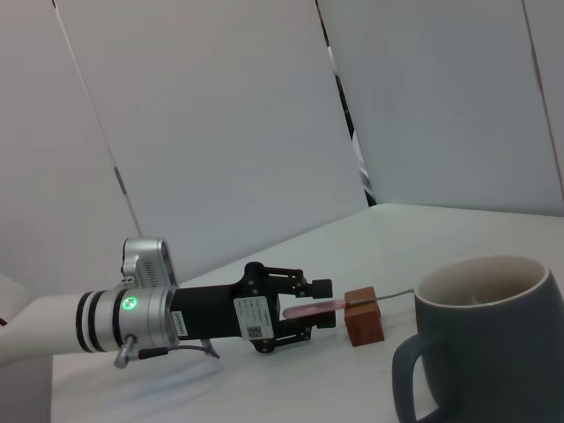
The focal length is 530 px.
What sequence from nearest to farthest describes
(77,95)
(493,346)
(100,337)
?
(493,346), (100,337), (77,95)

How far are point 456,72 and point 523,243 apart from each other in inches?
10.01

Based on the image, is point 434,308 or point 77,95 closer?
point 434,308

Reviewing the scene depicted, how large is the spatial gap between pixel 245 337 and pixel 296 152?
0.517m

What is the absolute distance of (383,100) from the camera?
0.888 m

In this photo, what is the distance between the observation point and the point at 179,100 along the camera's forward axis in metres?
0.879

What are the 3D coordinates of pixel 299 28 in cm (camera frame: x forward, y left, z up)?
(94.1, -2.0, 32.3)

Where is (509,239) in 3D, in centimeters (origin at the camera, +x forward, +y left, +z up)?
(63.6, -26.2, -3.1)

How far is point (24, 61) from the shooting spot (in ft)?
2.618

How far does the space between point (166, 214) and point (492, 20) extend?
55.6 centimetres

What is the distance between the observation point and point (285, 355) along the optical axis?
50.7 centimetres

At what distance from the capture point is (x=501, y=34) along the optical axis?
2.092 feet

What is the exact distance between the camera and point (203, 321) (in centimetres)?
48.8

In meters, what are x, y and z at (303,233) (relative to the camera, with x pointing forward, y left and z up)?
(0.960, -0.028, -0.038)

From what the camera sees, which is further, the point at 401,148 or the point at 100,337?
the point at 401,148

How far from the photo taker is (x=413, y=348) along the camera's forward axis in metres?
0.312

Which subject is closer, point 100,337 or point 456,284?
point 456,284

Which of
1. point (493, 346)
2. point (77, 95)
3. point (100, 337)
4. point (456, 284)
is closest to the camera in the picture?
point (493, 346)

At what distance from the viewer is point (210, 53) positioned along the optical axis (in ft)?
2.920

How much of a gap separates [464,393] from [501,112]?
1.517 ft

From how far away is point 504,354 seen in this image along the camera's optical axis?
0.999ft

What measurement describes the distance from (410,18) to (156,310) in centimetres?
54.3

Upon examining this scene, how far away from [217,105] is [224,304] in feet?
1.635
